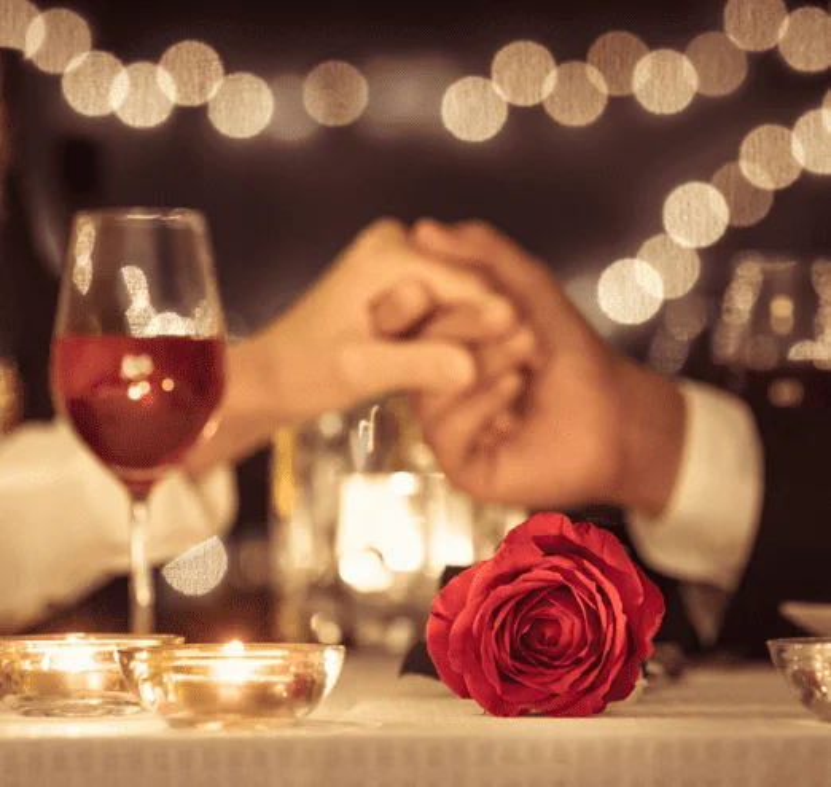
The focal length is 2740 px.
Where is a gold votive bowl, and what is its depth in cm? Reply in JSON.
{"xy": [233, 682], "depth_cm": 104.6}
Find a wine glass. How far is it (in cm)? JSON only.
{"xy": [140, 356], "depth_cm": 130.1}
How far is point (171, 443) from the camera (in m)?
1.32
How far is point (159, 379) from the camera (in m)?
1.30
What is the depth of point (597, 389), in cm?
170.8
